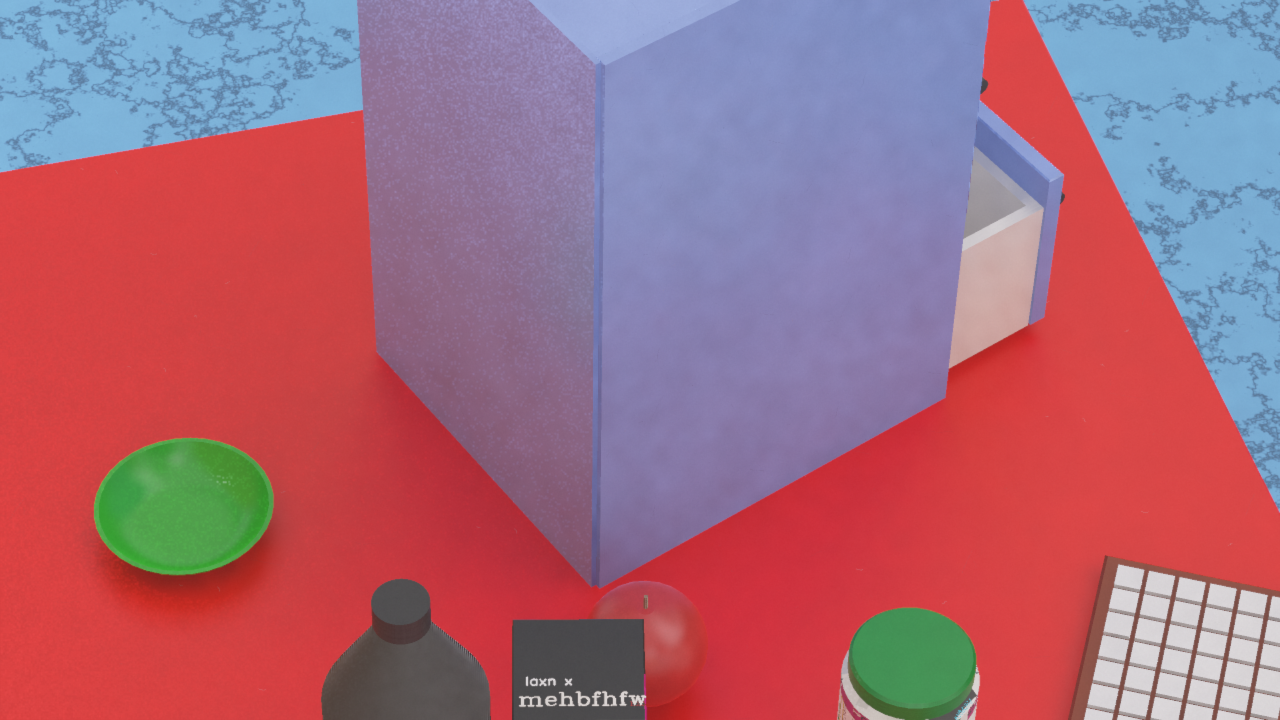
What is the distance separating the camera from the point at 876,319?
2.274 meters

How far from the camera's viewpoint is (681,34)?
1974 millimetres

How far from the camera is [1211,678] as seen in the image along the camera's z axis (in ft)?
7.259

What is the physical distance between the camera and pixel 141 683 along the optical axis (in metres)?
2.219

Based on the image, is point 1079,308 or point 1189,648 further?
point 1079,308

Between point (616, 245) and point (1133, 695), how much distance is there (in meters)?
0.430

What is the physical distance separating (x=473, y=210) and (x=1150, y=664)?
1.603 feet

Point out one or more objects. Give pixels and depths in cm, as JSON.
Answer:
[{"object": "bowl", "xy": [183, 506], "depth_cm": 230.8}]

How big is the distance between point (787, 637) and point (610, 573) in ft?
0.381

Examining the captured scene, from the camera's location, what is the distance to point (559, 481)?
2.243m

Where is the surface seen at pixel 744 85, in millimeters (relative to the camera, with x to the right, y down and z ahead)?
(58, -151, 2038)

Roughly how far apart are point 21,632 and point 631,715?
47.5 centimetres

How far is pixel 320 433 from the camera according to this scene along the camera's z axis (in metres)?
2.356

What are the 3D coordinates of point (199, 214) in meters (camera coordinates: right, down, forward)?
(-0.296, -0.098, 2.487)

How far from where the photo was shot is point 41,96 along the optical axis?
12.801 feet

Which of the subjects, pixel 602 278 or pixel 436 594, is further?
pixel 436 594

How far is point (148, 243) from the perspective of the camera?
2468 mm

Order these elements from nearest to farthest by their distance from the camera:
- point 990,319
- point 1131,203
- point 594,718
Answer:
point 594,718, point 990,319, point 1131,203
